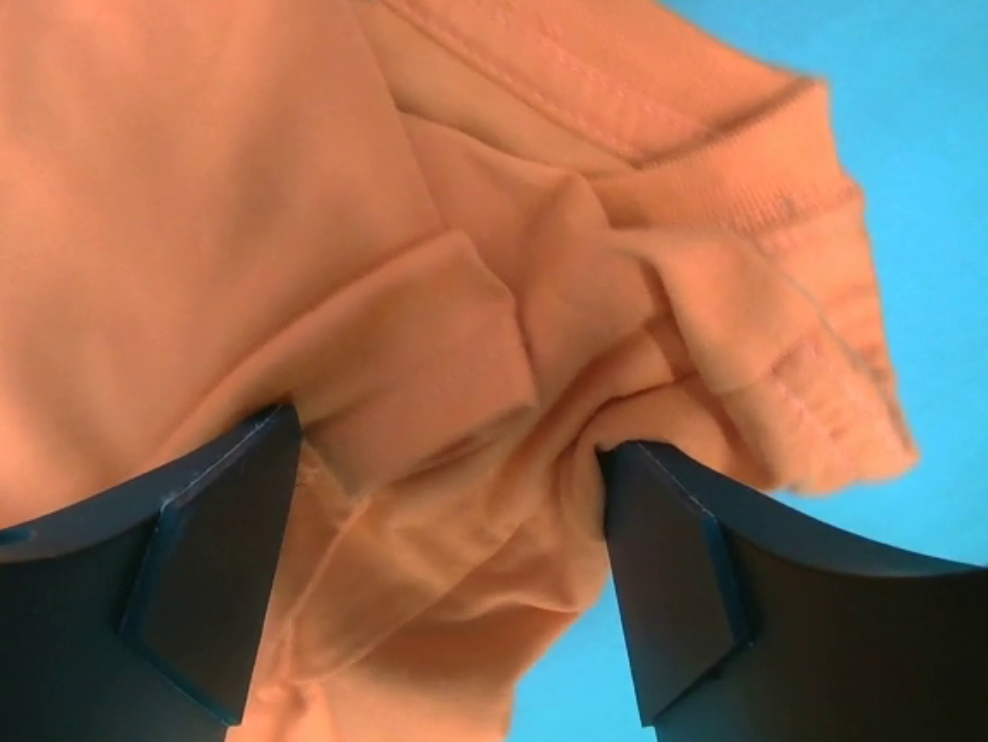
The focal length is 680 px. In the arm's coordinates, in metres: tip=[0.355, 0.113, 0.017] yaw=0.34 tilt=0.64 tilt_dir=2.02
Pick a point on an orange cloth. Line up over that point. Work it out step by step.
Orange cloth: at (481, 214)
Where the gripper would land: (440, 429)
Offset right in the image ≈ 0.008 m
Offset up in the image ≈ 0.047 m
Image right, in the arm's axes = (cos(yaw), sin(yaw)) = (cos(0.34), sin(0.34)) = (0.943, 0.333)
Image up, in the arm's axes = (-sin(yaw), cos(yaw)) = (-0.333, 0.943)
Move = offset right · image right + offset up · image up = 0.008 · (0.943, 0.333) + 0.047 · (-0.333, 0.943) = (-0.008, 0.047) m
Target = tip + move = (0.355, 0.113) + (-0.008, 0.047) = (0.347, 0.160) m
Distance to move = √((-0.008)² + 0.047²) = 0.048 m
Lined up before moving (within 0.02 m)? 0.048 ≥ 0.02, so no
